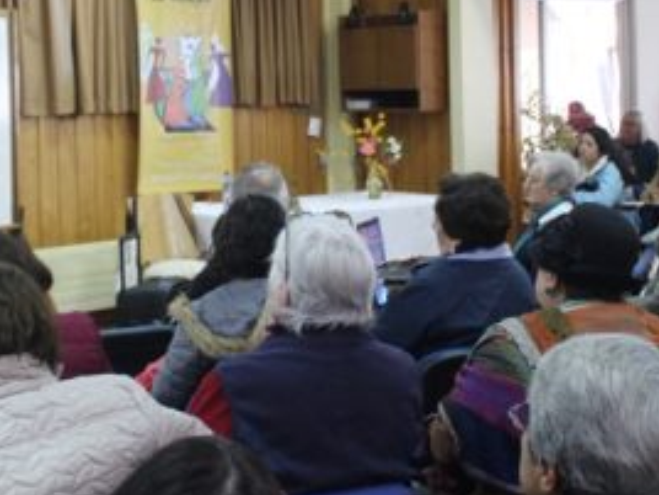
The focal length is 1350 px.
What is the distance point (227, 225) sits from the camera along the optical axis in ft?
10.5

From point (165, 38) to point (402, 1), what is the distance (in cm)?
209

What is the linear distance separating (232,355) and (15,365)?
2.02 feet

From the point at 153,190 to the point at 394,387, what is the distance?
594 cm

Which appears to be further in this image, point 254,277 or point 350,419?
point 254,277

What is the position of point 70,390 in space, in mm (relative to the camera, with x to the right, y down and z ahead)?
(-421, 231, 2189)

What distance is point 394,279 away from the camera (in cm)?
526

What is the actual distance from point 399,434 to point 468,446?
163 millimetres

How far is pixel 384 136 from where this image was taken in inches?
388

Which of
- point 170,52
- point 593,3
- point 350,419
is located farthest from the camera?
point 593,3

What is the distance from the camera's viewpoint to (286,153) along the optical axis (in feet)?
31.1

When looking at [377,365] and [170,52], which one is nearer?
[377,365]

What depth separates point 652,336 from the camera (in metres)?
2.81

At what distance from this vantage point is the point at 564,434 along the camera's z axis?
180 centimetres

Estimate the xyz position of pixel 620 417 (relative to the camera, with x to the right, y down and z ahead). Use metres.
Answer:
(0.37, 0.22, 1.78)

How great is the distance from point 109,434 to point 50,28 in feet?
19.9

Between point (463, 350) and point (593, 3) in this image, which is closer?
point (463, 350)

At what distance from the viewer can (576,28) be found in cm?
1217

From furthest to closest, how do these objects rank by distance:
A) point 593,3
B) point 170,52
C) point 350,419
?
point 593,3 > point 170,52 > point 350,419

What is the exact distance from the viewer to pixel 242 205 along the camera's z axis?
322cm

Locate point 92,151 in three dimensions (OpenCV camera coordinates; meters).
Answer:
(-1.46, -0.59, 8.25)

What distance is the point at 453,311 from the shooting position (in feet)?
11.7

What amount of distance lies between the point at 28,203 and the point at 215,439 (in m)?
6.73
